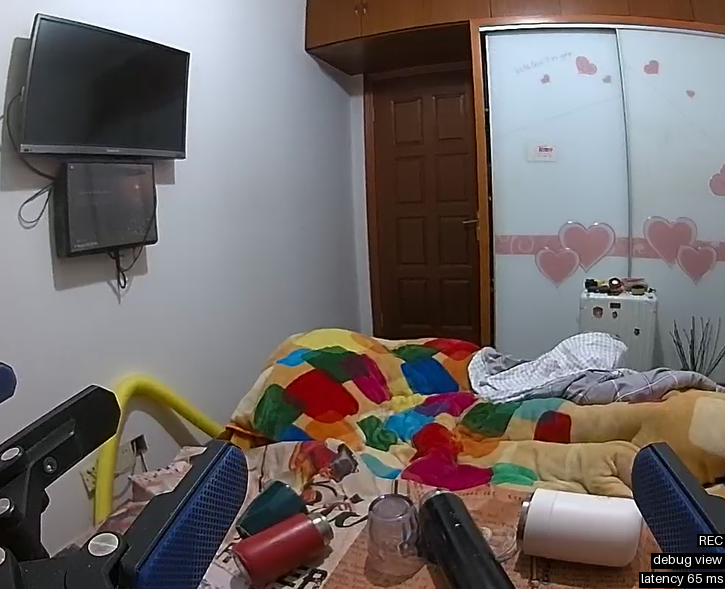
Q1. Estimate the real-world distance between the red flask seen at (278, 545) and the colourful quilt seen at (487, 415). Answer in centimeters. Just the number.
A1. 65

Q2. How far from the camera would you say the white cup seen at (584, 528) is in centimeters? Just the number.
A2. 41

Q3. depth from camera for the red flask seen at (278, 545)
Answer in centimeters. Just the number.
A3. 49

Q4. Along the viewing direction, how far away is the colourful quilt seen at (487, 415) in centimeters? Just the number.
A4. 100

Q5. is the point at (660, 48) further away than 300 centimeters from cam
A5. no

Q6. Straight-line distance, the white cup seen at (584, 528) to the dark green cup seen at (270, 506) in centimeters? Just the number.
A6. 39

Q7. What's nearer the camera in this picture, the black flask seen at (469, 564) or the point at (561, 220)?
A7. black flask seen at (469, 564)

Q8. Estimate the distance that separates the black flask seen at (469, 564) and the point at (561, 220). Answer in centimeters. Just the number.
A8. 204

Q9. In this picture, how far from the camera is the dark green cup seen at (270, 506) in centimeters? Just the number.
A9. 55

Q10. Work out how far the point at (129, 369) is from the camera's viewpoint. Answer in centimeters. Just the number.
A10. 149

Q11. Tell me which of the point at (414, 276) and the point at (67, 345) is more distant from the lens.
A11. point at (414, 276)

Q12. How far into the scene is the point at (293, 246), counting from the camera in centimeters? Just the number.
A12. 255

